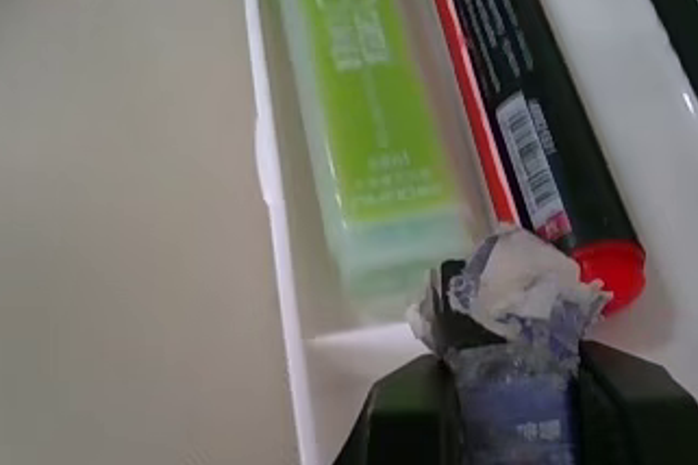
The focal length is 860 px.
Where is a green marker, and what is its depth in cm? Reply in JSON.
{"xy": [394, 207], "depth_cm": 14.6}
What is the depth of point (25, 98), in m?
0.185
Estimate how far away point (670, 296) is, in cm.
15.2
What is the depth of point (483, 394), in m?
0.086
